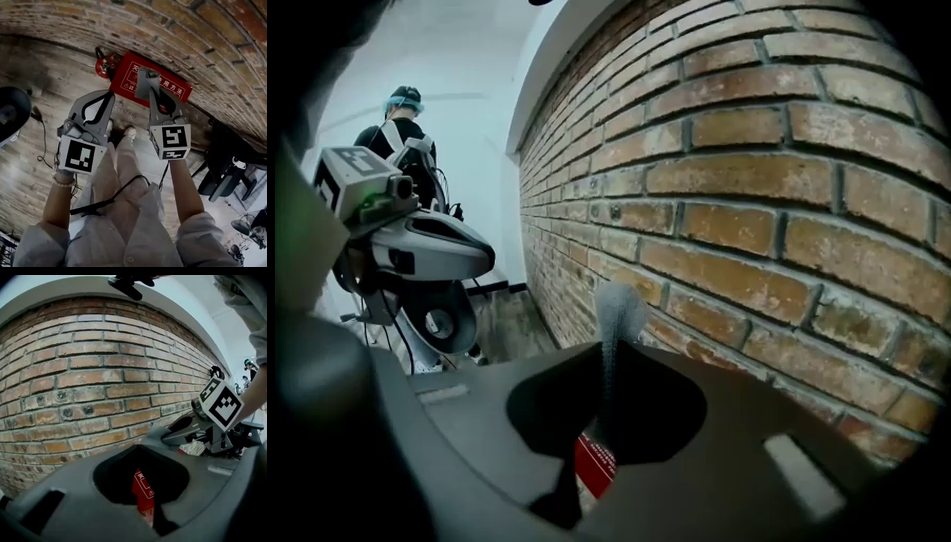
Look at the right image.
Can you tell me whether the cloth at pixel (616, 316) or point (497, 236) is closer to the camera?
the cloth at pixel (616, 316)
How far is the cloth at pixel (616, 316) to point (605, 314)?
approx. 0.007 meters
How far is point (567, 168) from where the picture was taken?
approx. 0.441 meters
Is it the case that point (605, 314) lies farther from the camera than point (475, 205)? Write 1 for yes and 0 for no.
0
the depth at point (655, 307)?
approx. 0.258 meters
Distance from camera: which is greater, point (700, 355) or point (752, 347)?
point (700, 355)
Please give distance of point (700, 355) from point (475, 205).
approx. 1.966 meters
